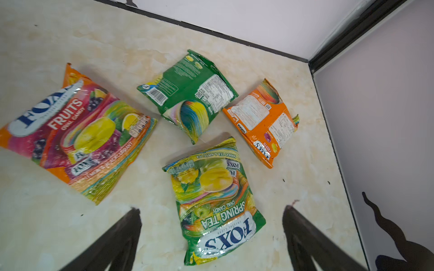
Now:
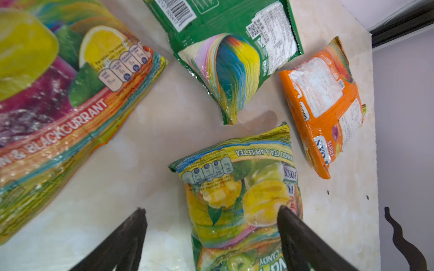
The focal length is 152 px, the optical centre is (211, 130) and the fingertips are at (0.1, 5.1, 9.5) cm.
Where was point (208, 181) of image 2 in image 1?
[181, 171]
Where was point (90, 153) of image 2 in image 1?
[126, 166]
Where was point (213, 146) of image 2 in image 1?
[185, 156]
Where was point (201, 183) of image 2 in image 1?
[177, 173]
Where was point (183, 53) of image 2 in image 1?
[164, 114]
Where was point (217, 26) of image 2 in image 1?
[179, 98]
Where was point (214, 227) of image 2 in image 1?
[185, 193]
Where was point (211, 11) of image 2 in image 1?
[175, 93]
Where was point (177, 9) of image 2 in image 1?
[159, 97]
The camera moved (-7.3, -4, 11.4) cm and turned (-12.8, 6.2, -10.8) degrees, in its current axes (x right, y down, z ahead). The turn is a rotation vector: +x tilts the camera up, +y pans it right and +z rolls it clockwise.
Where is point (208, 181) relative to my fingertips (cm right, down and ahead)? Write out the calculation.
In image 1: (181, 171)
Lens distortion: small
With the camera's turn undone = (181, 171) rotated by (12.8, -6.2, 10.8) degrees = (161, 129)
Parallax in y = 129 − 181 = -52 px
Pixels from centre = 129 − 130 = -1 px
Depth = (focal length × move down − pixels from centre × move ahead) ÷ parallax = (152 × (-4) − (-1) × 11.4) ÷ (-52) = (-608 − (-11.4)) ÷ (-52) = -596.6 ÷ (-52) = 11.5 cm
Right of the camera ≈ -0.2 cm
Down from the camera ≈ 3.6 cm
Offset = (right, down, depth) − fingertips = (-0.2, 3.6, 11.5) − (0.1, 5.1, 9.5) = (-0.3, -1.5, 2.0) cm
Between the fingers? no
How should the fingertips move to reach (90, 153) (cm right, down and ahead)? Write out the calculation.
In image 1: (126, 166)
Lens distortion: small, but non-square pixels can throw off triangulation
Depth by eye ≈ 10.1 cm
Right of the camera = (x − centre x) × depth ÷ focal length = (90 − 211) × 10.1 ÷ 152 = -8.0 cm
Down from the camera = (y − centre y) × depth ÷ focal length = (153 − 130) × 10.1 ÷ 152 = 1.5 cm
Offset = (right, down, depth) − fingertips = (-8.0, 1.5, 10.1) − (0.1, 5.1, 9.5) = (-8.1, -3.6, 0.6) cm
Between the fingers? no
